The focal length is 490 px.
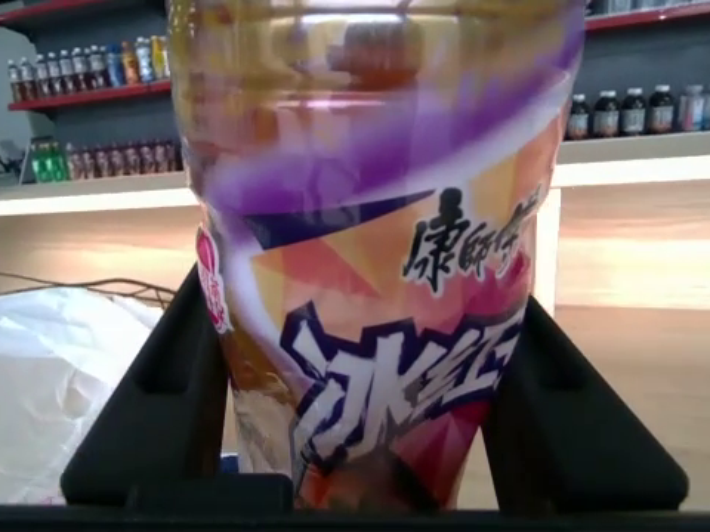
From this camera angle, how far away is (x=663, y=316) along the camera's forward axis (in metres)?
0.508

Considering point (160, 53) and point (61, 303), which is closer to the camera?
point (61, 303)

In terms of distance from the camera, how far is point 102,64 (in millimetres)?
1823

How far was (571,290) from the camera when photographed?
1.777 feet

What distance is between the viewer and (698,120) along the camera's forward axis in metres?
1.632

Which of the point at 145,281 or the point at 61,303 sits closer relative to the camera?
the point at 61,303

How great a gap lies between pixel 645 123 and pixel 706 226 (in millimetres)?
1402

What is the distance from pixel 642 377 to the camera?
420mm

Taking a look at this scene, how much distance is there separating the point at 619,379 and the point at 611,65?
5.575ft

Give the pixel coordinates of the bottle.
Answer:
(386, 266)

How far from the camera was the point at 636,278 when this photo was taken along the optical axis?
1.707ft

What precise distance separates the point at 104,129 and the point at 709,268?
7.077ft

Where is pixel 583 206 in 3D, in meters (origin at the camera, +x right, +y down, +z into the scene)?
(0.227, -0.060, 0.505)

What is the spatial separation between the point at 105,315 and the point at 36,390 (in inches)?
3.92

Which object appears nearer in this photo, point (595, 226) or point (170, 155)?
point (595, 226)

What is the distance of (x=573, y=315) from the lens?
1.719ft

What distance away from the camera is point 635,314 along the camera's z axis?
1.693 ft

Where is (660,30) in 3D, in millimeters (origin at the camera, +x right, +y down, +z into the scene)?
(996, -776, 1677)
